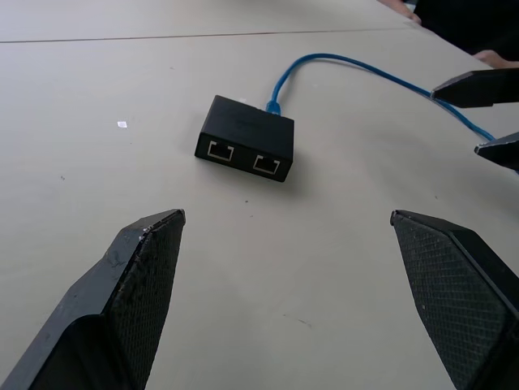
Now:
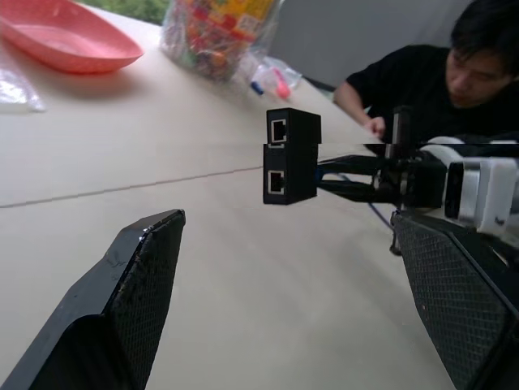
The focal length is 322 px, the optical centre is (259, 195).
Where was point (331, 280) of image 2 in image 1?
[324, 141]
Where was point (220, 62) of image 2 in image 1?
out of view
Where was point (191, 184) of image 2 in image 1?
[148, 48]
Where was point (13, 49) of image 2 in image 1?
out of view
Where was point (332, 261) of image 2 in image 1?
[330, 124]
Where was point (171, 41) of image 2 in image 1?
out of view
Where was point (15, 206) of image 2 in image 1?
out of view
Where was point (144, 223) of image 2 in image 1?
on the gripper
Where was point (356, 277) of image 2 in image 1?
[361, 141]
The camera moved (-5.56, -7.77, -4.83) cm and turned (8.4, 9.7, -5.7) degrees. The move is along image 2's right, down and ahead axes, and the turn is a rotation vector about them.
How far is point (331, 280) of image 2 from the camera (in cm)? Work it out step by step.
Same point in image 1: (324, 141)
Lens distortion: small
Without the rotation = (324, 141) rotated by (-8.4, -9.7, 5.7) degrees = (271, 193)
Parallax in y = 193 - 280 = -87 px
Pixels from centre = 193 - 195 = -2 px
Depth = (focal length * move down - pixels from centre * move ahead) / parallax = (322 * (-7.77) - (-2) * (-4.83)) / (-87) = (-2501.94 - 9.66) / (-87) = -2511.6 / (-87) = 28.9 cm
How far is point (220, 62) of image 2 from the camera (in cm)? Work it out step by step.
Same point in image 1: out of view, so can't triangulate
Depth ~ 50.6 cm
